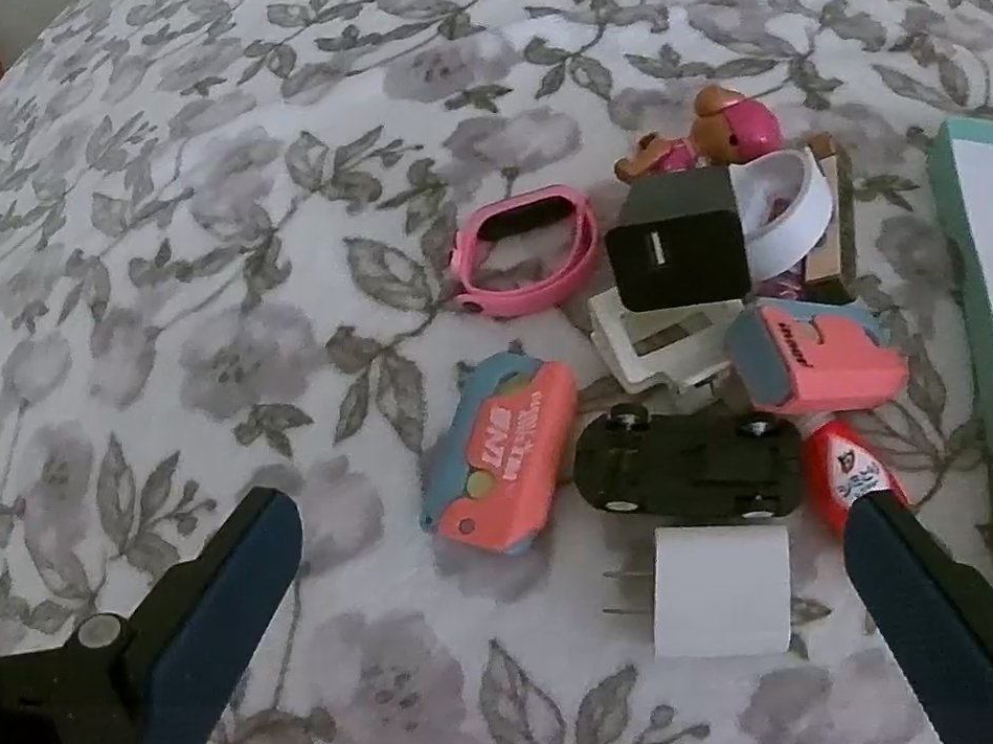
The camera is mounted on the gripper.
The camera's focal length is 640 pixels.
Cropping away the half of the image without the black car, which half would be kept, right or left?
Answer:
Right.
If this image were projected onto a see-through screen, is the black car on the right or left for viewers behind the screen?
Answer:
Left.
